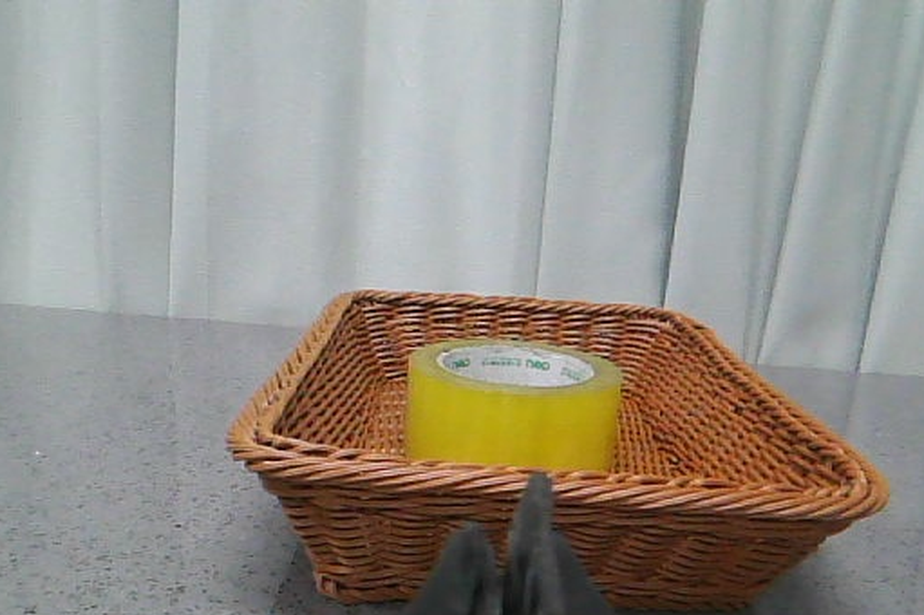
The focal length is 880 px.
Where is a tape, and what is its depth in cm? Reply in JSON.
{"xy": [490, 402], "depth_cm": 40.8}
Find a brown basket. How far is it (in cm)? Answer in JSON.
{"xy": [727, 516], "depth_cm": 30.6}
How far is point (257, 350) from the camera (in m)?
0.705
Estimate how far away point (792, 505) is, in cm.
30.4
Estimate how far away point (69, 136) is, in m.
0.731
